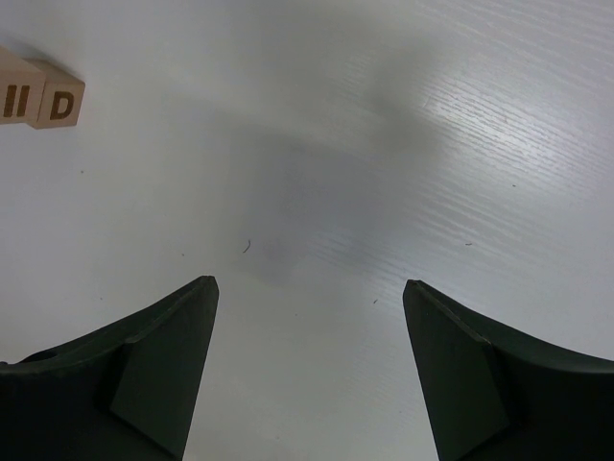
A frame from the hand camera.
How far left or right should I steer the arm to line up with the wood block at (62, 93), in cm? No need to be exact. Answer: left 15 centimetres
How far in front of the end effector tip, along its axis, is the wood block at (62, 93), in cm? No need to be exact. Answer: 13 centimetres
